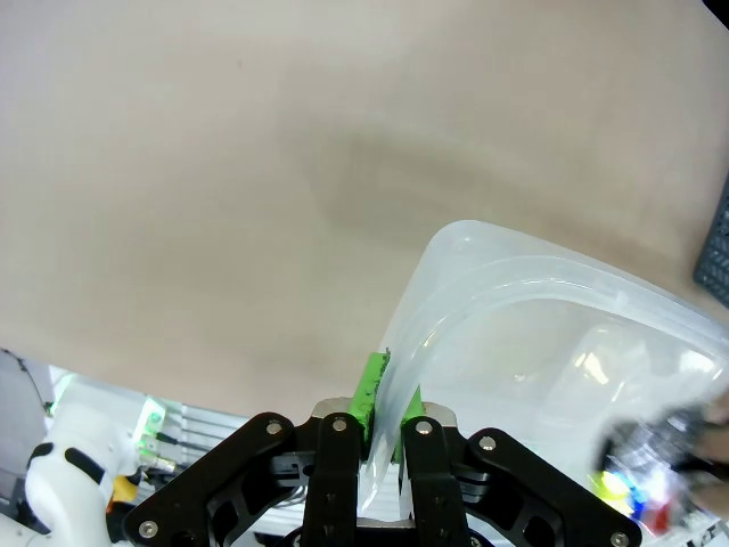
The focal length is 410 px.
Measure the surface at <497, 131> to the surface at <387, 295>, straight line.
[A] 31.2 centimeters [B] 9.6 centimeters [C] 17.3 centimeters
[C] 17.3 centimeters
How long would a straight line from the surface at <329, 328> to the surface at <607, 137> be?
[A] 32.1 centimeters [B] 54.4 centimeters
[A] 32.1 centimeters
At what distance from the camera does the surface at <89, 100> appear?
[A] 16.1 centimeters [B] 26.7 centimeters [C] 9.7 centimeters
[B] 26.7 centimeters
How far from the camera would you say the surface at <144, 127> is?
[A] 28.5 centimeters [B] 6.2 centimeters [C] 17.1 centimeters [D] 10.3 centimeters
[A] 28.5 centimeters
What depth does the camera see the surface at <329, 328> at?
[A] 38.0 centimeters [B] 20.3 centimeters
[A] 38.0 centimeters
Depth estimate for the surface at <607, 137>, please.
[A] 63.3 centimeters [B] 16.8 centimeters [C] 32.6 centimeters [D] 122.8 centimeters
[C] 32.6 centimeters
